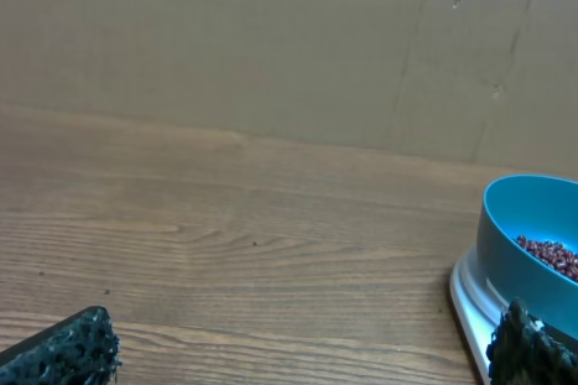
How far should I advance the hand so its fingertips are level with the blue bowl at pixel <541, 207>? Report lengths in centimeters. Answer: 25.2 centimeters
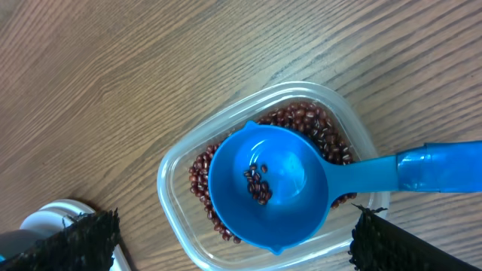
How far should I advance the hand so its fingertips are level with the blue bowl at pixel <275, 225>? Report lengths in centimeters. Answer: 7.4 centimeters
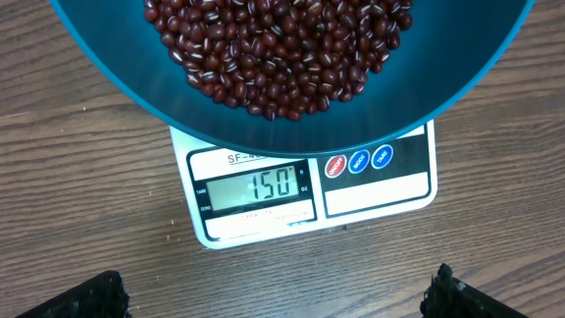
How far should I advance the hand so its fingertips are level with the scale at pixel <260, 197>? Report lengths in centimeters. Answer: 9.5 centimeters
